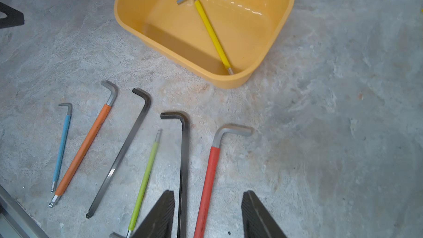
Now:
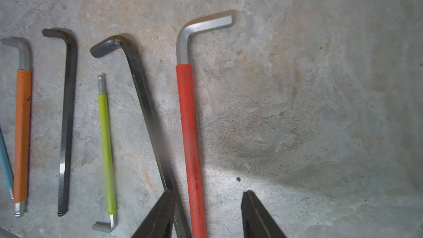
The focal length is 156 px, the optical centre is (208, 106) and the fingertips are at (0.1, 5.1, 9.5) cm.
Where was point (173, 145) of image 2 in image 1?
[192, 194]
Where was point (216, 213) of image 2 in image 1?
out of view
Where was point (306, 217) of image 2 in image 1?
out of view
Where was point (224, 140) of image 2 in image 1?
[227, 202]
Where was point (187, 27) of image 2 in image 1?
[224, 128]
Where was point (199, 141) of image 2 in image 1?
[211, 197]
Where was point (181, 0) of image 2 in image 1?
[224, 109]
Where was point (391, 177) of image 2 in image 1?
out of view
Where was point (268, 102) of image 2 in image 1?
[259, 188]
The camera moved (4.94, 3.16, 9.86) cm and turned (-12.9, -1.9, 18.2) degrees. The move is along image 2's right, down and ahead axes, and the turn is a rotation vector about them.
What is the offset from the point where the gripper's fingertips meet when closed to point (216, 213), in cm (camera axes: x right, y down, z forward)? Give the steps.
Same point in image 1: out of view, so can't triangulate
Depth by eye ≈ 15.0 cm
Right of the camera ≈ 0.8 cm
Down from the camera ≈ 9.6 cm
From the fingertips = (right, down, depth) − fingertips = (0.8, 9.6, 15.0) − (0.1, 5.1, 9.5) = (0.7, 4.5, 5.5) cm
Is that point where the fingertips would close? no
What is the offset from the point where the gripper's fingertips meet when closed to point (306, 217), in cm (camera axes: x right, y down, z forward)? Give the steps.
Same point in image 1: out of view, so can't triangulate
Depth by eye ≈ 13.1 cm
Right of the camera ≈ 8.2 cm
Down from the camera ≈ 8.7 cm
From the fingertips = (right, down, depth) − fingertips = (8.2, 8.7, 13.1) − (0.1, 5.1, 9.5) = (8.1, 3.6, 3.6) cm
Is that point where the fingertips would close? no
